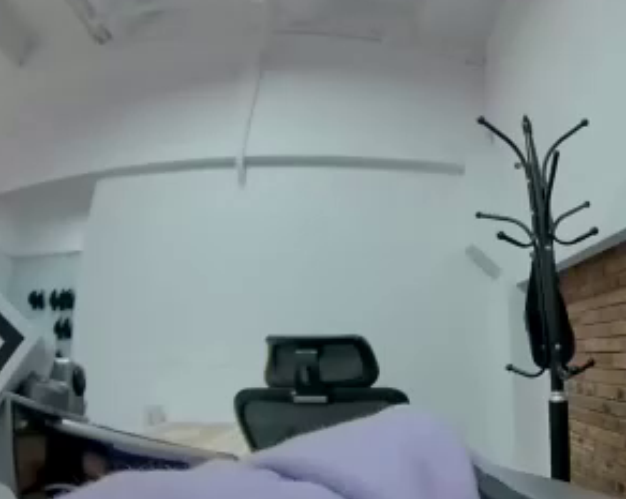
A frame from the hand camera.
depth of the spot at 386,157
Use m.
about 1.80 meters
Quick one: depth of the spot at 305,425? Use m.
about 0.83 meters
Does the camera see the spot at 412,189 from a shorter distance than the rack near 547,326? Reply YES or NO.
NO
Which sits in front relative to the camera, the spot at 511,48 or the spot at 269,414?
the spot at 269,414
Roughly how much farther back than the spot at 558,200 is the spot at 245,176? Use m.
about 0.98 meters
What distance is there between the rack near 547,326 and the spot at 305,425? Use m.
about 0.69 meters
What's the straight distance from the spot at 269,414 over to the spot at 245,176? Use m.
about 1.40 meters
